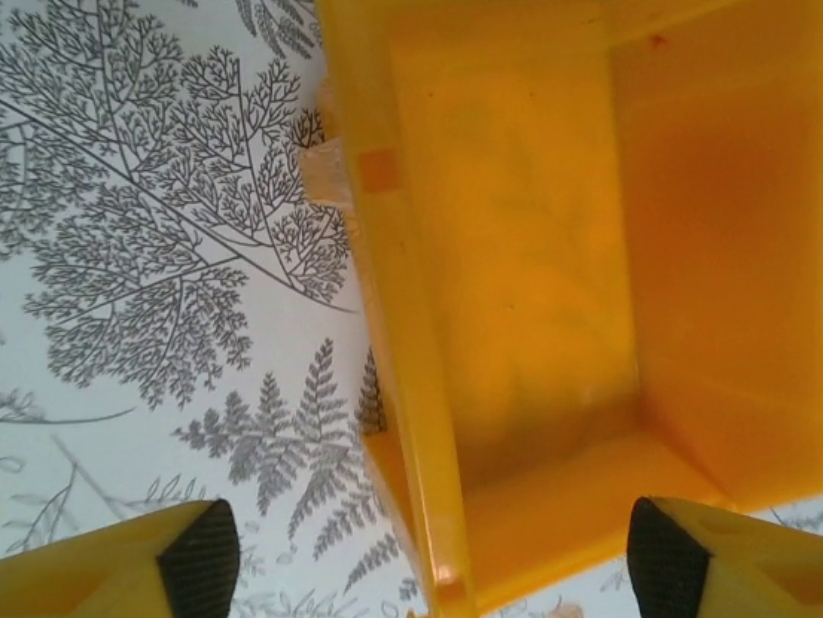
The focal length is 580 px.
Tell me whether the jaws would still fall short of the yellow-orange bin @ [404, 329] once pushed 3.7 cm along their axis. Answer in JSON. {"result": false}
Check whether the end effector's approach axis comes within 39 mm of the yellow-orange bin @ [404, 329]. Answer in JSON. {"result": true}
